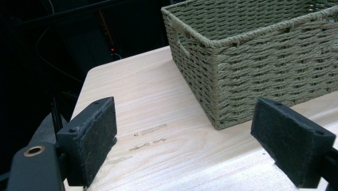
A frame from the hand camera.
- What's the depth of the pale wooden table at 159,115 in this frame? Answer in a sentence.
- The depth of the pale wooden table at 159,115 is 284 mm.
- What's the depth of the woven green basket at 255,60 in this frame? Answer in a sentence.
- The depth of the woven green basket at 255,60 is 190 mm.
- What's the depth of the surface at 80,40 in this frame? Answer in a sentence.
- The depth of the surface at 80,40 is 1005 mm.
